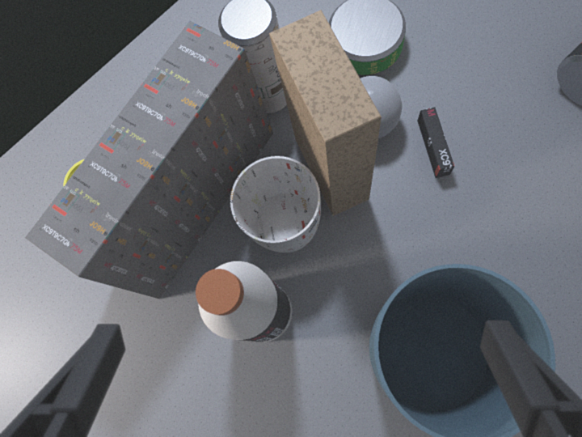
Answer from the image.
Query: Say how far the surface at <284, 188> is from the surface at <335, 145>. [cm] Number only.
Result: 16.9
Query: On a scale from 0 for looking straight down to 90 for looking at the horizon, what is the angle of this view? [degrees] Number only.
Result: 17
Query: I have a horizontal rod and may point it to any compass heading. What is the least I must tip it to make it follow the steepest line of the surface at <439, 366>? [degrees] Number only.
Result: 0
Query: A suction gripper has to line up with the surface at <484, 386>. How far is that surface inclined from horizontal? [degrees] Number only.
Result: 88
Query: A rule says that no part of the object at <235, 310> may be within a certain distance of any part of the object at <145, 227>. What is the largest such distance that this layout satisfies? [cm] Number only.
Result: 7.0
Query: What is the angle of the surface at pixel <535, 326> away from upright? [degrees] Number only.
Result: 0
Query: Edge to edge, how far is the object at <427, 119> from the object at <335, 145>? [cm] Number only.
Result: 7.2
